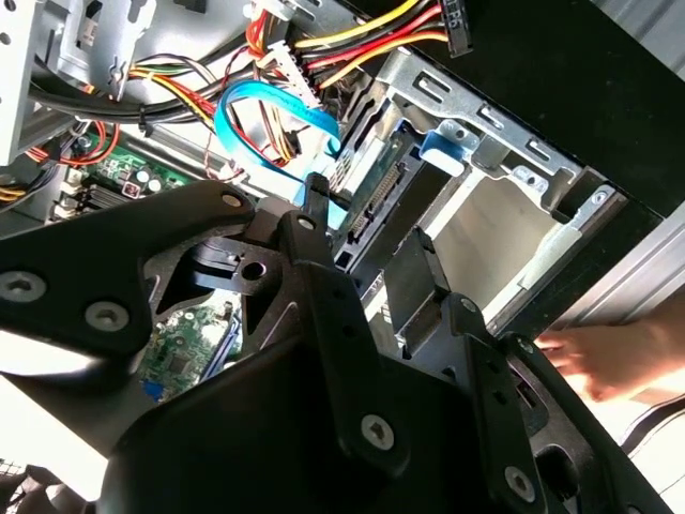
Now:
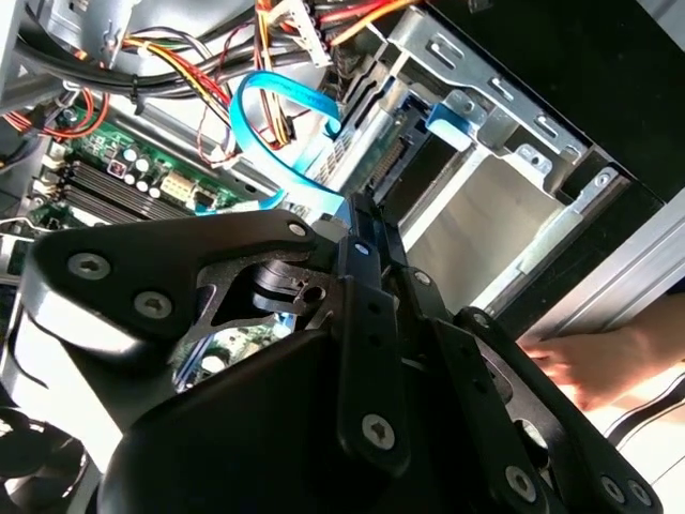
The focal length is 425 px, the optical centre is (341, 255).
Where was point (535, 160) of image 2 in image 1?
[531, 179]
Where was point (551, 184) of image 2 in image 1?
[549, 202]
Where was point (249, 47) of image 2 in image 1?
[249, 72]
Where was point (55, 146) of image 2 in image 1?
[72, 171]
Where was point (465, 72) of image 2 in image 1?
[453, 104]
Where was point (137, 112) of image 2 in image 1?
[147, 135]
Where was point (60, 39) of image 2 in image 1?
[69, 75]
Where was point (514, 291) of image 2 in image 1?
[516, 307]
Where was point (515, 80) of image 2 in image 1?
[503, 110]
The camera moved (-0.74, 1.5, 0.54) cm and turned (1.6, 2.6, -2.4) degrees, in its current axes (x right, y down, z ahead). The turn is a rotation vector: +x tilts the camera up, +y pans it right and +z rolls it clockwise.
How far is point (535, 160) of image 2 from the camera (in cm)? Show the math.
Same point in image 1: (531, 179)
Lens distortion: small
Corrected for the turn = (531, 179) rotated by (-1.6, -2.6, 2.4) degrees = (510, 200)
Shift in y = 200 - 160 = 40 px
Pixels from centre = 200 - 255 = -55 px
Depth = (focal length * move down - pixels from centre * move ahead) / shift = (425 * 1.5 - (-55) * 0.54) / 40 = (637.5 - (-29.7)) / 40 = 667.2 / 40 = 16.7 cm
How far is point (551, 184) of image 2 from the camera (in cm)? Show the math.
Same point in image 1: (549, 202)
Lens distortion: small
Corrected for the turn = (549, 202) rotated by (-1.6, -2.6, 2.4) degrees = (527, 223)
Shift in y = 223 - 184 = 39 px
Pixels from centre = 223 - 255 = -32 px
Depth = (focal length * move down - pixels from centre * move ahead) / shift = (425 * 1.5 - (-32) * 0.54) / 39 = (637.5 - (-17.28)) / 39 = 654.78 / 39 = 16.8 cm
